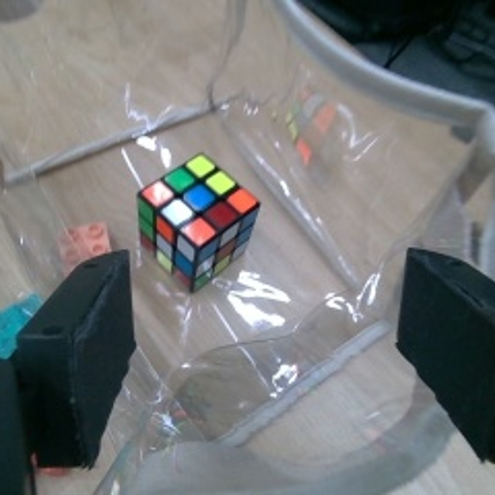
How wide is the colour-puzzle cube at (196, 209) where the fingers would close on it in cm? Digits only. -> 7
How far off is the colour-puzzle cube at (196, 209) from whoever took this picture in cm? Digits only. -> 27
